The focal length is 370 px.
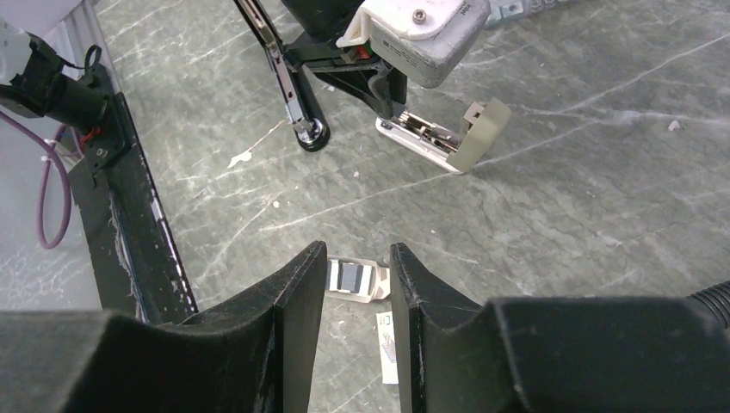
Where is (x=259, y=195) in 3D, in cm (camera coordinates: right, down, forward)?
(-12.4, -1.0, 41.1)

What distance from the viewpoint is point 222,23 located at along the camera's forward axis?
1.716 feet

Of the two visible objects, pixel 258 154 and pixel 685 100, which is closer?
pixel 685 100

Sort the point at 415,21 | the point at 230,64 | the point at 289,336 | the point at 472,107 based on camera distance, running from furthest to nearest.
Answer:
the point at 230,64, the point at 472,107, the point at 415,21, the point at 289,336

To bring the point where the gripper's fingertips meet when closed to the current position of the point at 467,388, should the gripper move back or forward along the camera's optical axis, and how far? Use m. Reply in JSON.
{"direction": "back", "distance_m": 0.105}

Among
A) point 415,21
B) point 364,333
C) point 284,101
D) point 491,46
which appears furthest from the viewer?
point 284,101

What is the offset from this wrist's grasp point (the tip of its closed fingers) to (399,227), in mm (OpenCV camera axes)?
(31, 2, 194)

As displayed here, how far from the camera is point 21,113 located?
47.1 cm

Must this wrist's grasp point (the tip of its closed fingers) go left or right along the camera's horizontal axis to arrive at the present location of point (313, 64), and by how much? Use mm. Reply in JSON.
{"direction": "left", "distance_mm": 35}

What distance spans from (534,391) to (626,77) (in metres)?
0.365

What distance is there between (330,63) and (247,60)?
28.7 centimetres

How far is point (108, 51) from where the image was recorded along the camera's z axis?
0.610 metres

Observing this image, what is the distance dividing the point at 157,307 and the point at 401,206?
0.299m

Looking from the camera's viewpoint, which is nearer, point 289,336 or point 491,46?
point 289,336

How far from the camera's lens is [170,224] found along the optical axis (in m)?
0.448

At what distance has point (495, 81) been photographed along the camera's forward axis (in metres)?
0.350

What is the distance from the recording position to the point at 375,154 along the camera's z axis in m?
0.374

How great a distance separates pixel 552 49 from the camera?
339 mm

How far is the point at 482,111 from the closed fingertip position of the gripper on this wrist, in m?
0.136

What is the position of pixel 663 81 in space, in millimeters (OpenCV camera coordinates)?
(235, -100, 298)

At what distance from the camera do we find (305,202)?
1.272 ft

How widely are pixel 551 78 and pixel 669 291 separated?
19.4 cm

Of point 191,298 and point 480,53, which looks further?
point 191,298

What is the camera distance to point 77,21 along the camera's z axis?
2.203 ft

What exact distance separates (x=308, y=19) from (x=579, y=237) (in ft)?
0.822

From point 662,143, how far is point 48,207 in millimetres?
745

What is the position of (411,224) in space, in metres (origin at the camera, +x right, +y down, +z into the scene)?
(0.036, 0.018, 0.340)
